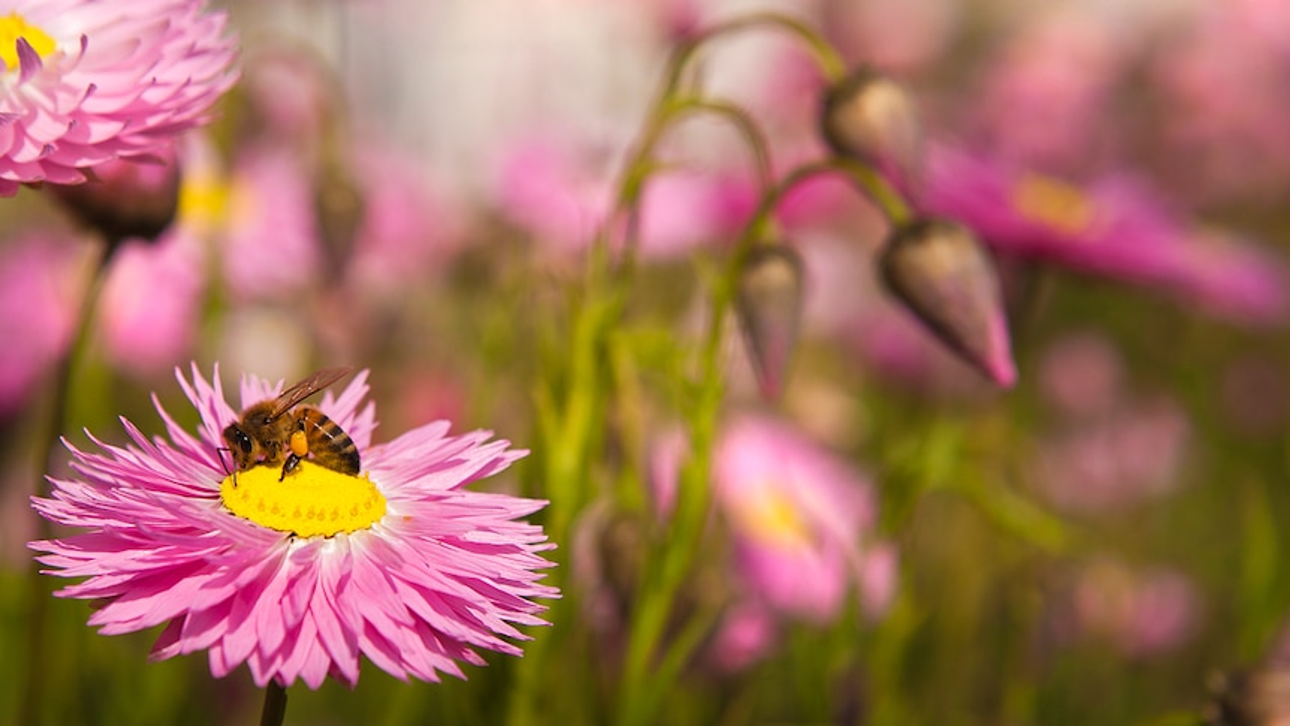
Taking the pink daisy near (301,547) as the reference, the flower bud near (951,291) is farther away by 5.7cm.
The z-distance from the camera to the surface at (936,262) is 22.2cm.
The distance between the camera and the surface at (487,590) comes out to 16.1cm.
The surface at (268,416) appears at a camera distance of 17.9cm.
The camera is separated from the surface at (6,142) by 17.2cm.
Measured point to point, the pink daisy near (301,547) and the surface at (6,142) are 4.2cm apart.
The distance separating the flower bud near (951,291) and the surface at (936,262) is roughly 0.4cm.
